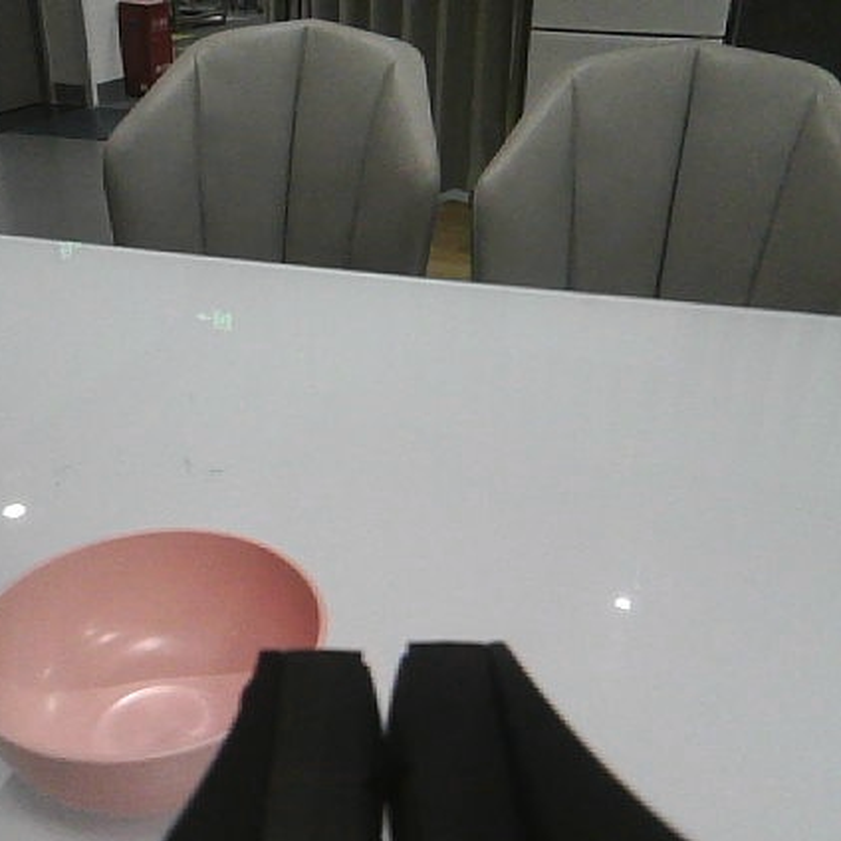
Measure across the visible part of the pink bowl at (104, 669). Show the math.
Actual span ≈ 12.9 cm
Edges: (22, 777), (229, 536)
Span in the image = √((229 - 22)² + (777 - 536)²) = 318 px
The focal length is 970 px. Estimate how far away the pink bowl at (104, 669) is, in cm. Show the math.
Depth = focal length × actual span / span in the image = 970 × 12.9 / 318 = 39.3 cm
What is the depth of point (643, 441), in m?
0.63
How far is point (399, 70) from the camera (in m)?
1.30
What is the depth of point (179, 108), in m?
1.35
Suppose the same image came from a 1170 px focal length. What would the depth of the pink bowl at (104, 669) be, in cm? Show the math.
Depth = focal length × actual span / span in the image = 1170 × 12.9 / 318 = 47.5 cm
